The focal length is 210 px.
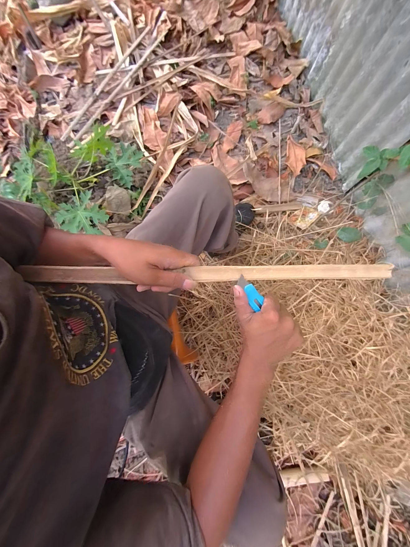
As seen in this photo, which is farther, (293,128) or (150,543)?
(293,128)

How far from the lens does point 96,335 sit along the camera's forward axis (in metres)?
0.379

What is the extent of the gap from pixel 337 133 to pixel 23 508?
1.227 metres

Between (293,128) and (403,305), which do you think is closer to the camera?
(403,305)

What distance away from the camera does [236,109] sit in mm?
987

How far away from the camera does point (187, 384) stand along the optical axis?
458mm

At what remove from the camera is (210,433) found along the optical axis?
12.28 inches

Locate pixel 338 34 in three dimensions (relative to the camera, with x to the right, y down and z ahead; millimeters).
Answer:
(508, -911, 819)

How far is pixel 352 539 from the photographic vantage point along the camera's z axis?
648mm

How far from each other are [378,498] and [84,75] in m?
1.985

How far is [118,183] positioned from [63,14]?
1.016m

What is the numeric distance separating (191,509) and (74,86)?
1513 mm

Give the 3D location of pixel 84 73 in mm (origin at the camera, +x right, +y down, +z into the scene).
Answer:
(-583, -968, 1039)

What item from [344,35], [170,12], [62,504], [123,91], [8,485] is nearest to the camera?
[8,485]

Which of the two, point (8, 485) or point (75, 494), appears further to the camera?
point (75, 494)

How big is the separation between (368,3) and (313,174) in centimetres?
49.6

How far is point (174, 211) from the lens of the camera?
0.397m

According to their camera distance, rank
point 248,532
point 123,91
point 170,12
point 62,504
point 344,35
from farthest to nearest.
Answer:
point 170,12
point 123,91
point 344,35
point 248,532
point 62,504

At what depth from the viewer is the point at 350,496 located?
25.16 inches

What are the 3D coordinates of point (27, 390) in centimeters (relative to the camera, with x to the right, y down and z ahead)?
(-16.9, 11.1, 20.4)

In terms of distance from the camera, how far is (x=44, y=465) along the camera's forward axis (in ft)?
0.664

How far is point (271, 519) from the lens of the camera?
0.952ft

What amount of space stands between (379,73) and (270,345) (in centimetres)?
92.9
